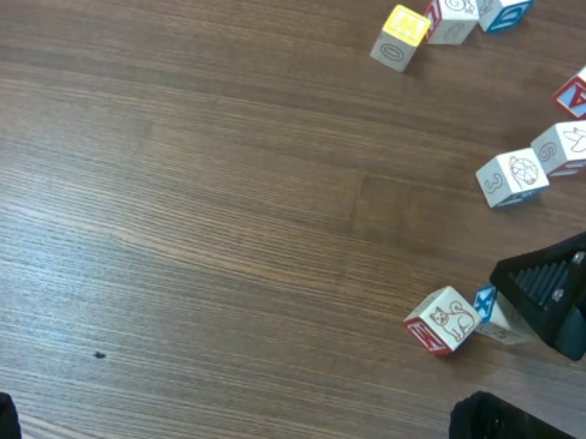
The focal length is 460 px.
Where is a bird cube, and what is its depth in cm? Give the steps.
Pixel: (442, 322)
Opposite edges: (422, 342), (464, 300)
Size in pixels = √((464 - 422)² + (342 - 300)²) = 59 px
True size ≈ 3.7 cm
Depth = focal length · true size / size in pixels = 460 · 3.7 / 59 = 28.8 cm
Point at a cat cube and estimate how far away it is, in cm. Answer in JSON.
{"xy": [511, 177], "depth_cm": 31.6}
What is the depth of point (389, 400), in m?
0.300
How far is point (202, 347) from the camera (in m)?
0.304
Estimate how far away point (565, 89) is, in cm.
35.7
